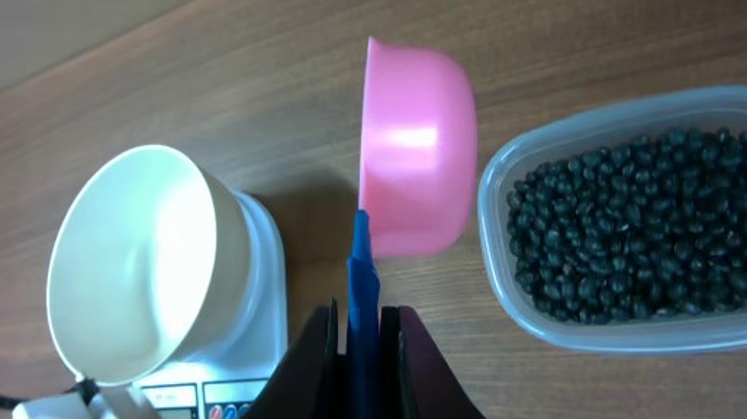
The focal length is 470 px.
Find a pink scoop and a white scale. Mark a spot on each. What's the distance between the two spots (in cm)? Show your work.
Pink scoop: pixel (418, 163), depth ~ 12.7 cm
White scale: pixel (205, 387), depth ~ 36.6 cm
Offset across the image ~ 22.7 cm
Depth offset = 36.6 - 12.7 = 23.9 cm
Straight-line distance = sqrt(offset across the image**2 + depth offset**2) = sqrt(22.7**2 + 23.9**2) = 33.0 cm
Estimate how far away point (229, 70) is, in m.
0.492
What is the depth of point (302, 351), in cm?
7.2
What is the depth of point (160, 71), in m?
0.542
